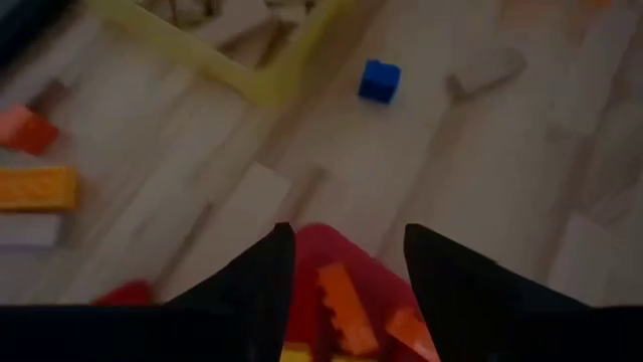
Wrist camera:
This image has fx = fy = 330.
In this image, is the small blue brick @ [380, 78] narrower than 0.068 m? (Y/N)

Y

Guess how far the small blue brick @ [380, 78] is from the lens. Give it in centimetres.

28

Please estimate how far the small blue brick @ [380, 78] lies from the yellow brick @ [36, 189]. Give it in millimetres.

295

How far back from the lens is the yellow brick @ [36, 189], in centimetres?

26

